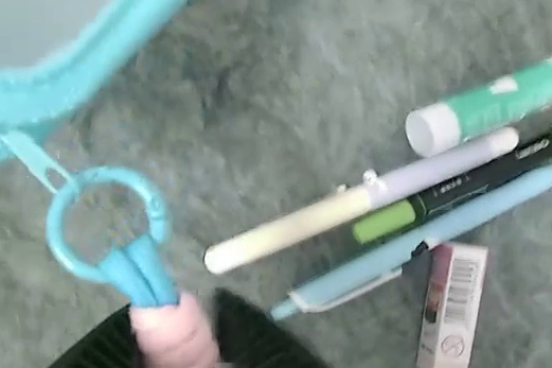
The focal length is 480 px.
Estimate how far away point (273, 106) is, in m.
0.199
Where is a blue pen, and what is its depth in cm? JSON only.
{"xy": [406, 252], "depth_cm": 20.3}
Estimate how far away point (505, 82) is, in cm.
19.7
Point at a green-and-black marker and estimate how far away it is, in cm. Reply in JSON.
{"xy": [438, 197], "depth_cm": 20.2}
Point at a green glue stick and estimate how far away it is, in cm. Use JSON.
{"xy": [485, 116], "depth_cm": 19.2}
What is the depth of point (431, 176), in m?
0.201
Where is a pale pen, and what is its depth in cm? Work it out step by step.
Pixel: (353, 211)
Edge pixels: (204, 261), (514, 130)
Size in pixels = √((514 − 204)² + (261 − 130)²) = 337 px
Physical size ≈ 14.3 cm
Depth = focal length × physical size ÷ size in pixels = 480 × 14.3 ÷ 337 = 20.4 cm
